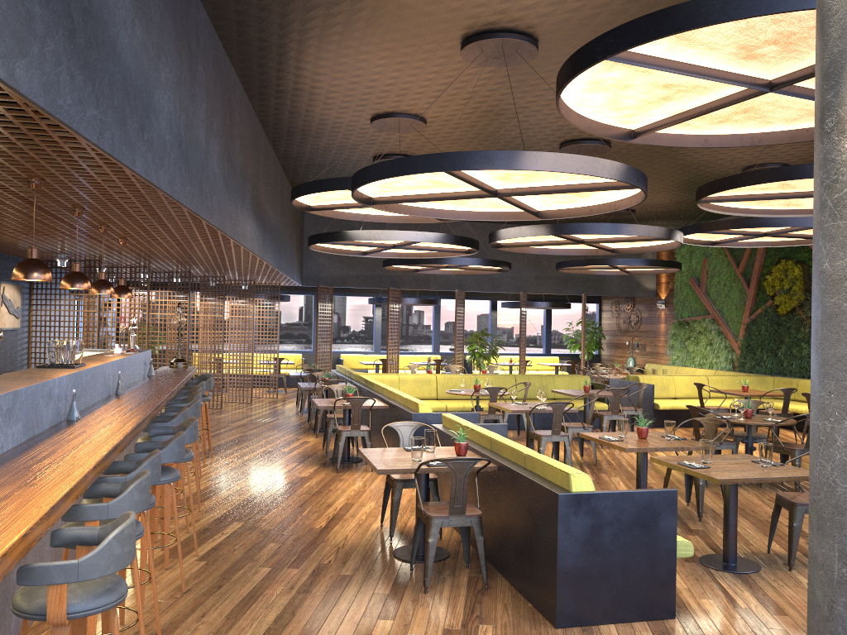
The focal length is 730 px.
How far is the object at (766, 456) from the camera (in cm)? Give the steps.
Edge pixels: (765, 442), (765, 467)
True span ≈ 18.8 cm
Span in the image = 467 - 442 = 25 px
Depth = focal length · true span / span in the image = 730 · 18.8 / 25 = 549.0 cm
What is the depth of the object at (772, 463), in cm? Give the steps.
Edge pixels: (751, 461), (784, 465)
True span ≈ 25.7 cm
Span in the image = √((784 - 751)² + (465 - 461)²) = 33 px
Depth = focal length · true span / span in the image = 730 · 25.7 / 33 = 568.5 cm
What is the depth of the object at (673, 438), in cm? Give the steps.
Edge pixels: (663, 437), (686, 437)
True span ≈ 21.9 cm
Span in the image = 686 - 663 = 23 px
Depth = focal length · true span / span in the image = 730 · 21.9 / 23 = 695.1 cm
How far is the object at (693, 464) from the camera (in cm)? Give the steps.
Edge pixels: (678, 462), (709, 468)
True span ≈ 24.3 cm
Span in the image = √((709 - 678)² + (468 - 462)²) = 32 px
Depth = focal length · true span / span in the image = 730 · 24.3 / 32 = 554.3 cm
